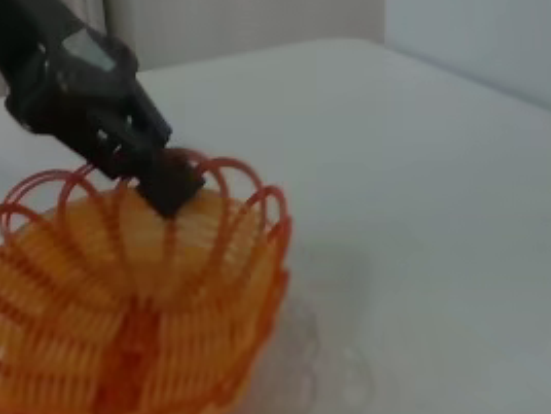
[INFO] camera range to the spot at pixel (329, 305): 509 millimeters
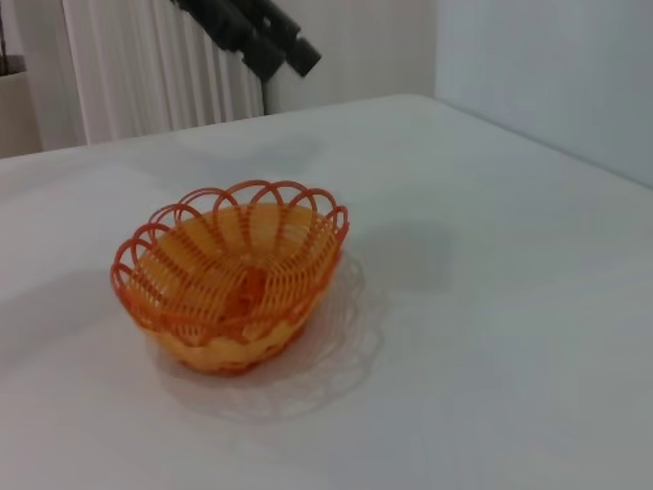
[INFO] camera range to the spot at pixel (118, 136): 1764 millimeters
